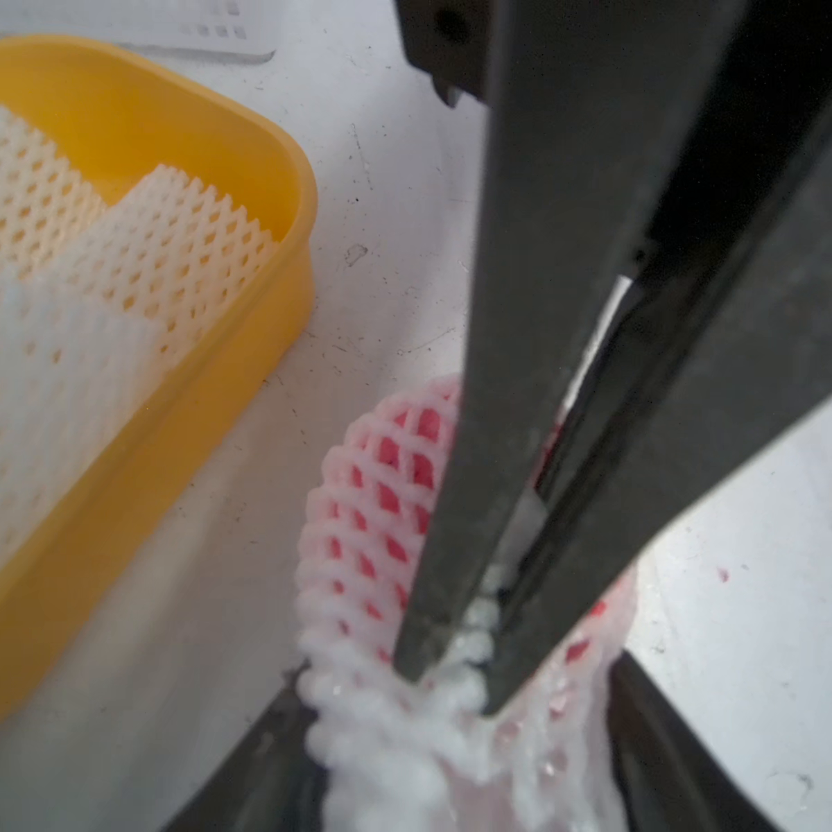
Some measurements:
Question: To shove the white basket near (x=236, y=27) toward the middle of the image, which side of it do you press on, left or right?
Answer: left

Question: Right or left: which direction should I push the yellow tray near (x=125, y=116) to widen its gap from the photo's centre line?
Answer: left

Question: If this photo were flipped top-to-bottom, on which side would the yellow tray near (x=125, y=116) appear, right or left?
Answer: left

